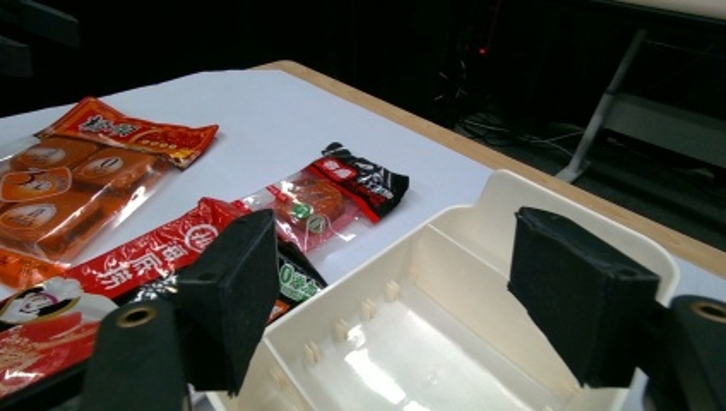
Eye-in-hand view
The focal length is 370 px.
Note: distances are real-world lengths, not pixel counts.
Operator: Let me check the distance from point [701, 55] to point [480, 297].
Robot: Approx. 183.5 centimetres
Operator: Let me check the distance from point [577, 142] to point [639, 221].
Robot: Approx. 168.3 centimetres
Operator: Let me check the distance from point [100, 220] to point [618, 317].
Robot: Approx. 37.8 centimetres
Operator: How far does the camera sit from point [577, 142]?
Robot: Approx. 185.6 centimetres
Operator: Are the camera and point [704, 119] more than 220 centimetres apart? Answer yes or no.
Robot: No
